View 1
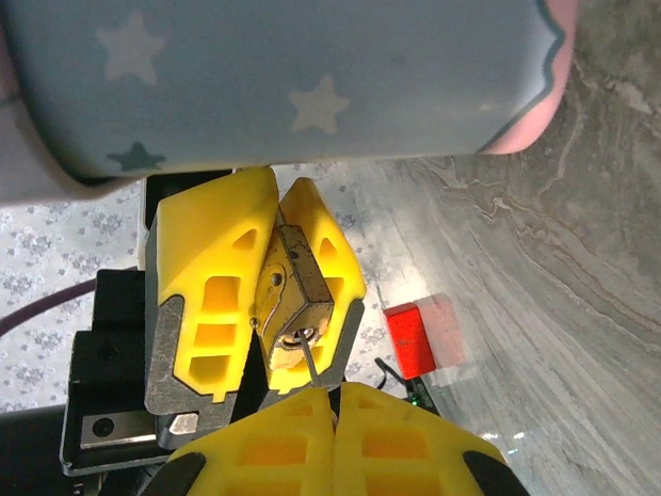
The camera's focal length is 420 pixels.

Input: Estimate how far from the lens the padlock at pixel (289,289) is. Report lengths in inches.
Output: 3.9 in
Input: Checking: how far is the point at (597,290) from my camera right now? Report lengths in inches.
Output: 3.8 in
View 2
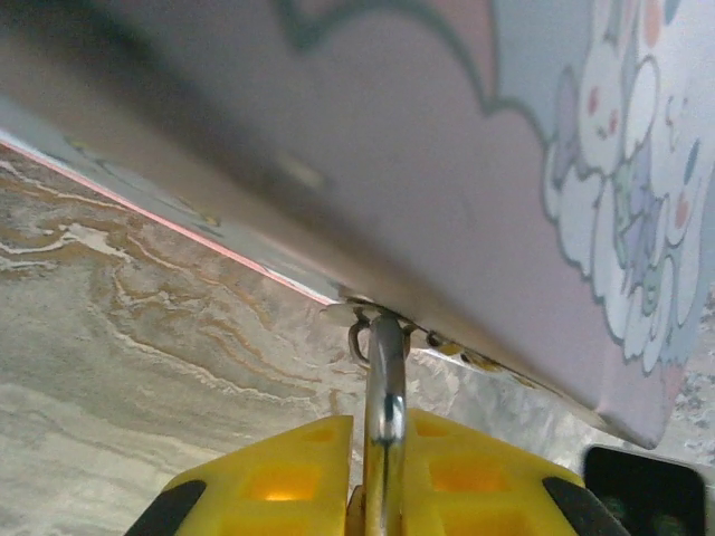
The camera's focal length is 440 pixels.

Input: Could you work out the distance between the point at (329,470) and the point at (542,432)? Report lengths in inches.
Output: 9.9 in
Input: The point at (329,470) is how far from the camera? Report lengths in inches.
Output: 2.6 in
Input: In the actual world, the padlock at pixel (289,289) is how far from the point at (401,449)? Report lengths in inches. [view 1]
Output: 1.7 in
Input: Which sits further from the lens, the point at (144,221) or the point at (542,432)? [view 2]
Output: The point at (542,432)
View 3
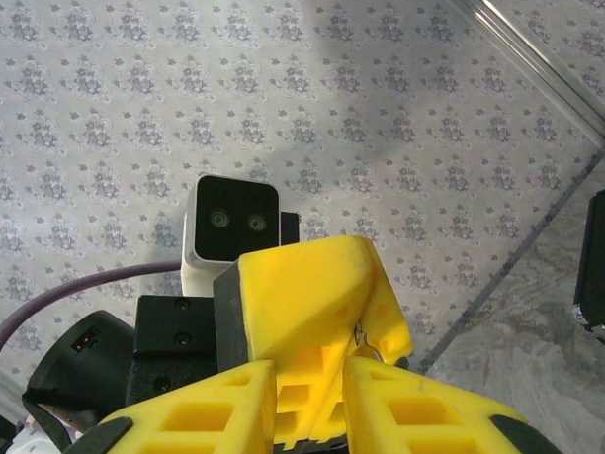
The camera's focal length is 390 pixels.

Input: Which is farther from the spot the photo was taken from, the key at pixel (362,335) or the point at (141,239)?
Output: The point at (141,239)
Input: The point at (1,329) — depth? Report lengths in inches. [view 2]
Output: 2.8 in
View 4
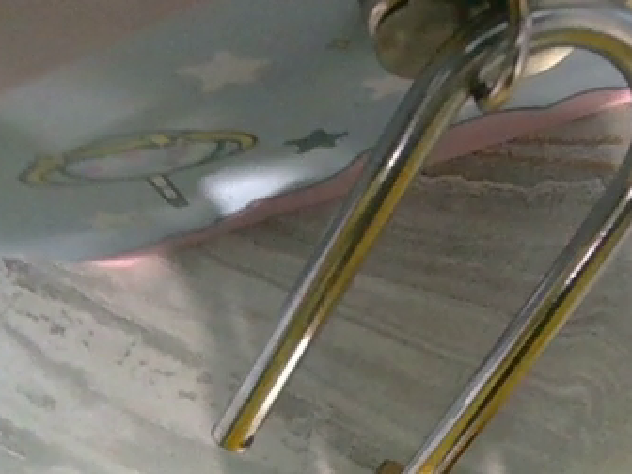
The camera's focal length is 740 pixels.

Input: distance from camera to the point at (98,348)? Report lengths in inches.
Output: 5.0 in
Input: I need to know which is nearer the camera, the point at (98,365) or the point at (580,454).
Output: The point at (580,454)
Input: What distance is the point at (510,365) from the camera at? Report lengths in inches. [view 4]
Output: 2.9 in
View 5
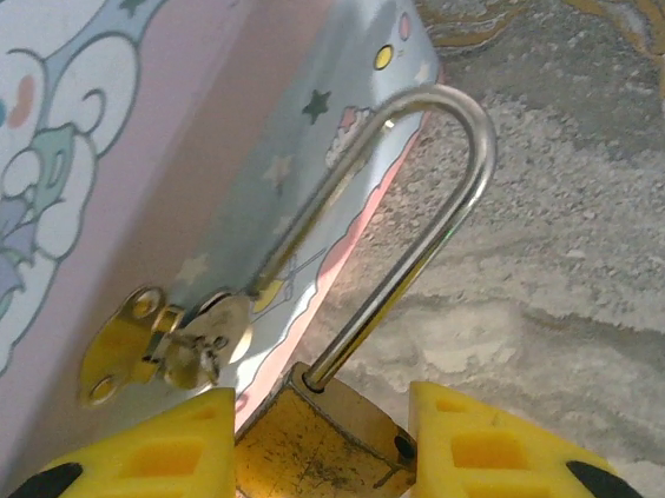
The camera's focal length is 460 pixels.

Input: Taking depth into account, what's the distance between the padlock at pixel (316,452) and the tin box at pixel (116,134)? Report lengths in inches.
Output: 2.4 in
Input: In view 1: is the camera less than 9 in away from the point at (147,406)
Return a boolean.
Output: True
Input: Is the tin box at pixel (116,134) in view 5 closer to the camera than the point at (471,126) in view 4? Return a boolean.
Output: True
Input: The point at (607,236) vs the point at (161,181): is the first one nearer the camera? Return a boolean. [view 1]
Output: True
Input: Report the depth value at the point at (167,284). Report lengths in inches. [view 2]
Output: 3.5 in
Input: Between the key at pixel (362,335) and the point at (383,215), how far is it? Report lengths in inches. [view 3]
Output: 23.4 in
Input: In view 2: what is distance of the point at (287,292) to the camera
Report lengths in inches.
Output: 4.4 in
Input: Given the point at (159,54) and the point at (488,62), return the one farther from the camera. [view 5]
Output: The point at (488,62)
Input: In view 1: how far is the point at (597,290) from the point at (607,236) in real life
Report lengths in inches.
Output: 0.6 in
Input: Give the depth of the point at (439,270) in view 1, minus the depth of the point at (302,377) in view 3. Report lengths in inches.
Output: 5.9 in
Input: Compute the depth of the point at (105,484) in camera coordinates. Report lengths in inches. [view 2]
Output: 3.4 in
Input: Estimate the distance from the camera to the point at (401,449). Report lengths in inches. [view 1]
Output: 2.8 in
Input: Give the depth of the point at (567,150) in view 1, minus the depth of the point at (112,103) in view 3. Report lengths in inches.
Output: -21.9 in
